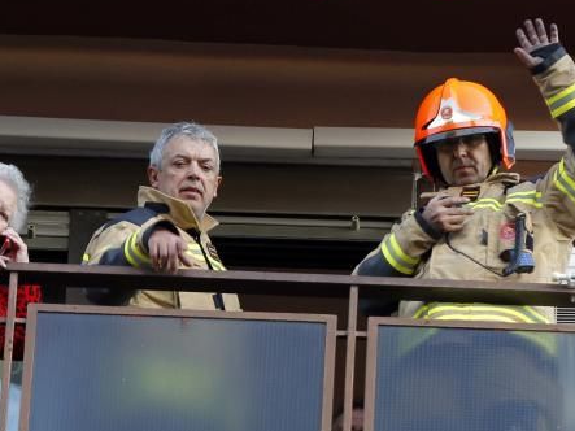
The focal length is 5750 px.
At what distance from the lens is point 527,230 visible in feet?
64.8

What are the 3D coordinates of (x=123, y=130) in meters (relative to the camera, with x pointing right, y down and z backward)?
(-0.70, -0.37, -24.71)

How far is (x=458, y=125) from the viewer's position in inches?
788

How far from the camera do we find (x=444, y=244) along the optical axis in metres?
19.9

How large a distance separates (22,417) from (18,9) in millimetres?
5855

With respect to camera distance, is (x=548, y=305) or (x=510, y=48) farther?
(x=510, y=48)

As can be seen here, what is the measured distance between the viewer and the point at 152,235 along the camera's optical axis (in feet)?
62.8

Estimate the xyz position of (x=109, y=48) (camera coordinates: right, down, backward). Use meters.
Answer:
(-0.78, -0.73, -25.18)

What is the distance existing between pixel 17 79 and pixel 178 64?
707mm

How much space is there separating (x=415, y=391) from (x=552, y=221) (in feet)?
3.41

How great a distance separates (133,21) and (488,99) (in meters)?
4.83

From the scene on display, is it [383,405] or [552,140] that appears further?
[552,140]

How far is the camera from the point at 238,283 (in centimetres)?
1923

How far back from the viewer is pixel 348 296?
63.2 feet

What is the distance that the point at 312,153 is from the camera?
24.8 metres

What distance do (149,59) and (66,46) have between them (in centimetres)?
37

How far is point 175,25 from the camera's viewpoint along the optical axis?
81.5ft

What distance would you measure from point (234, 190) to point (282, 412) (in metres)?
5.90

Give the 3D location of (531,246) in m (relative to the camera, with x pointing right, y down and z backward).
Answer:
(0.84, 0.10, -19.77)

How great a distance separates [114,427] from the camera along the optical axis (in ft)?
62.5

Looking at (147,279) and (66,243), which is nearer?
(147,279)
